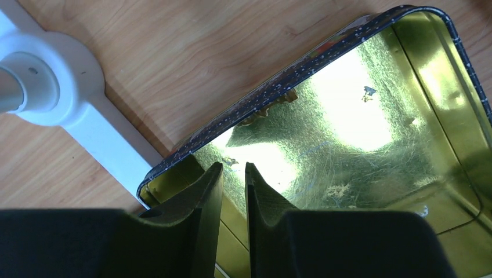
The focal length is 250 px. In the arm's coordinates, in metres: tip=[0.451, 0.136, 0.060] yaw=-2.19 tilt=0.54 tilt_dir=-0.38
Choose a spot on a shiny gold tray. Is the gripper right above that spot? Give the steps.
Shiny gold tray: at (376, 144)
Where the gripper would land: (241, 150)
Gap right in the picture ~ 0.092 m
Gap up in the picture ~ 0.008 m
Picture right, in the arm's axes = (cos(yaw), sin(yaw)) = (cos(-2.19), sin(-2.19)) = (-0.580, -0.814)
Picture up, in the arm's axes = (-sin(yaw), cos(yaw)) = (0.814, -0.580)
Move = gap right * picture right + gap up * picture up = 0.092 * (-0.580, -0.814) + 0.008 * (0.814, -0.580) = (-0.047, -0.080) m
Goal = tip + move = (0.451, 0.136) + (-0.047, -0.080) = (0.404, 0.056) m
Distance to move = sqrt((-0.047)**2 + (-0.080)**2) = 0.093 m
Lined up (within 0.02 m)? 0.093 >= 0.02, so no
